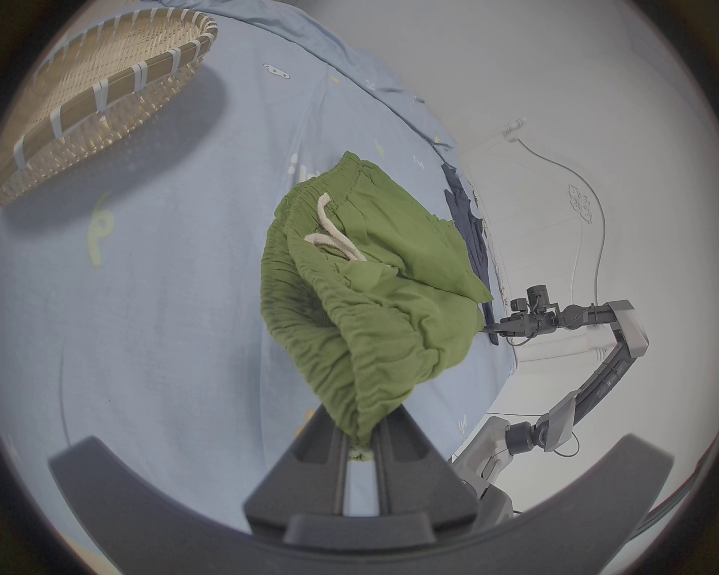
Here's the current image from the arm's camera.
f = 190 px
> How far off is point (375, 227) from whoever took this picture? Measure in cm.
19.0
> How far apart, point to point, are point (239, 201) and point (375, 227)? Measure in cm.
12.7
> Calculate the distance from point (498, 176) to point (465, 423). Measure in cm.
127.1
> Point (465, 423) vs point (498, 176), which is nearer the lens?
point (465, 423)
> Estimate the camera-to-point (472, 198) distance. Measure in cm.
92.4
